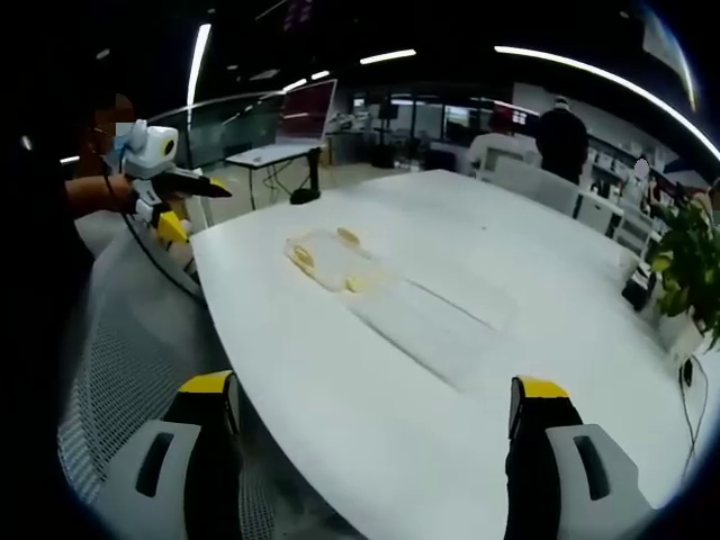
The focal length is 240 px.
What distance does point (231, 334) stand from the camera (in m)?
0.27

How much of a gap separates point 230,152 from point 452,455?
5.68 m

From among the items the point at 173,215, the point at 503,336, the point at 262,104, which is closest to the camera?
the point at 173,215

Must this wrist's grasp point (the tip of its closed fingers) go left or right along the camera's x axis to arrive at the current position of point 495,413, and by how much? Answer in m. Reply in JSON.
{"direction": "right", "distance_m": 0.117}

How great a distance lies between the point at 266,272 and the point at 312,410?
25.0cm

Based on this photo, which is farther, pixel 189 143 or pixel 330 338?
pixel 189 143

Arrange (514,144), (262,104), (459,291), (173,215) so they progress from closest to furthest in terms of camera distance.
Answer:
1. (173,215)
2. (459,291)
3. (514,144)
4. (262,104)

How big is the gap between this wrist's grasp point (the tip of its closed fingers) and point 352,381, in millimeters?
116

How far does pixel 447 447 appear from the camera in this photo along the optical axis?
165mm

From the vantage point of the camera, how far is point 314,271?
1.232 ft

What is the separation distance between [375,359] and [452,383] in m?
0.09

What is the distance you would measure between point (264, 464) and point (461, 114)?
190.52 inches

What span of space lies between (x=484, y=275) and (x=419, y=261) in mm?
119

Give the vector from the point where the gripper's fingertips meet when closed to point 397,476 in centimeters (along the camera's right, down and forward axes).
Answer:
(1.3, 11.6, 1.8)

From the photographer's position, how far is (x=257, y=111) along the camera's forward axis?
13.058 ft

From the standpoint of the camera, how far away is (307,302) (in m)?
0.32

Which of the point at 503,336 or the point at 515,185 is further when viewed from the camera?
the point at 515,185

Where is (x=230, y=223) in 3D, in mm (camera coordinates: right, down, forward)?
(-376, -136, 555)

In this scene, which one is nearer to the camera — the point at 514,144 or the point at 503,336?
the point at 503,336

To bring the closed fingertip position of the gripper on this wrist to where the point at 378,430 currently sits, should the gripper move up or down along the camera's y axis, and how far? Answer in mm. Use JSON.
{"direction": "down", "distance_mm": 88}

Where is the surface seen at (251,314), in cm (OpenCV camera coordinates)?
(-16.2, 5.6, 29.7)

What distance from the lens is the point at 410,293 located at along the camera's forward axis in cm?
34.0

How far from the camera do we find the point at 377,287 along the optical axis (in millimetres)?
350

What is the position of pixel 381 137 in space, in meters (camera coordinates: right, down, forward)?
(0.261, -2.834, 4.398)

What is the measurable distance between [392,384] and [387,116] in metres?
5.15

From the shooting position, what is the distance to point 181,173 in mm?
251

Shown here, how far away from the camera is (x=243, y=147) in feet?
13.66
